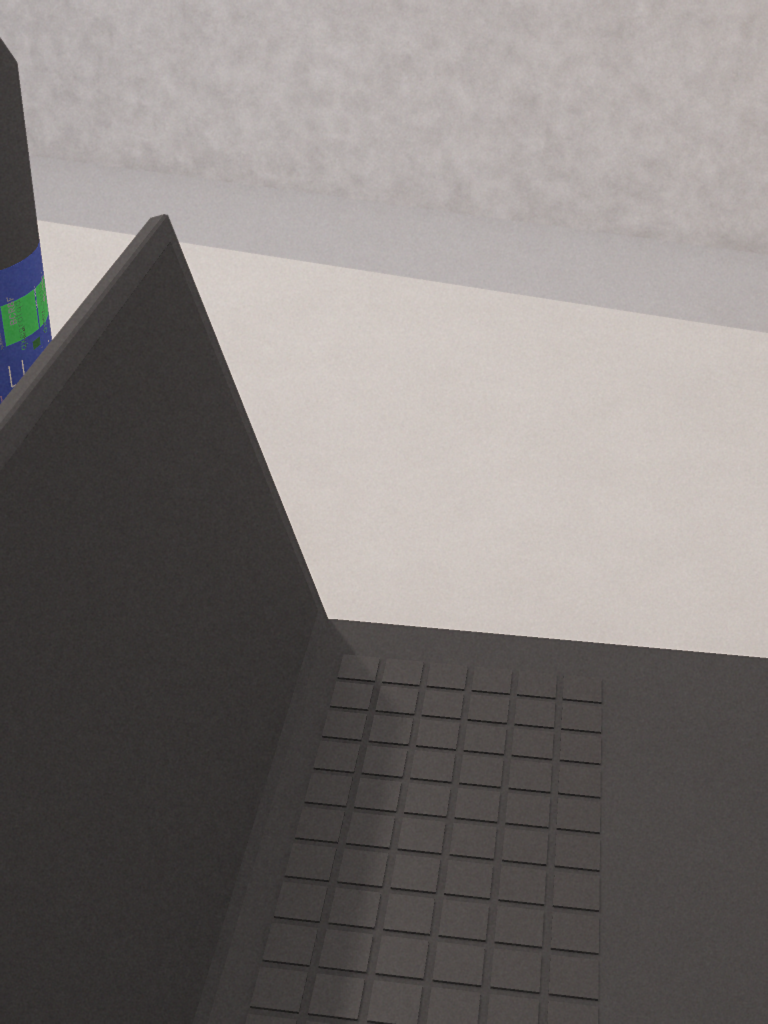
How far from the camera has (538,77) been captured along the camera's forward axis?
361.3 cm

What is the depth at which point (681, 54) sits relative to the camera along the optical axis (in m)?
3.463

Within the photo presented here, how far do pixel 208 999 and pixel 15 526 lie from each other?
170 mm

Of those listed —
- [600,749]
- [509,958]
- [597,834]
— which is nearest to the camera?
[509,958]

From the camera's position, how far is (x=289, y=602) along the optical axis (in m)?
0.593

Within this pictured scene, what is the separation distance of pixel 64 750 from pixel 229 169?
12.535 ft

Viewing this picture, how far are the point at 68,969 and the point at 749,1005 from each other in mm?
221

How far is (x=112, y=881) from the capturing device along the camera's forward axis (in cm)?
40.8

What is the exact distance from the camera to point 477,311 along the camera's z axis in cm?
95.8

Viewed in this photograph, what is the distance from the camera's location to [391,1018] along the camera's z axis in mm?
451

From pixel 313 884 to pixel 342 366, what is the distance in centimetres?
44.3

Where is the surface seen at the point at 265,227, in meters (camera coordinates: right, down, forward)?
(-0.316, -0.758, 3.763)

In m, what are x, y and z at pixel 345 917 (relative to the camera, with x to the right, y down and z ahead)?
(-0.013, 0.139, 0.486)

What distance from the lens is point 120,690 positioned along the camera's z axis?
17.13 inches

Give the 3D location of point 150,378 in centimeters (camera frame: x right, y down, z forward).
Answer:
(-8.3, -4.7, 50.1)

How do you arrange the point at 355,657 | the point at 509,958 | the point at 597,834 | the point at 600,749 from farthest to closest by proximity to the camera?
the point at 355,657, the point at 600,749, the point at 597,834, the point at 509,958

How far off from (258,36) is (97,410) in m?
3.600

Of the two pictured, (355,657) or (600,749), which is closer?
(600,749)

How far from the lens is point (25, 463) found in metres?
0.406

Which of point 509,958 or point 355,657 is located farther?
point 355,657

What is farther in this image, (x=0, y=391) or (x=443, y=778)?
(x=0, y=391)

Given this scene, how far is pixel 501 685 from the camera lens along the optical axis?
1.951 feet

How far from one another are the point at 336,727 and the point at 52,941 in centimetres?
21.1
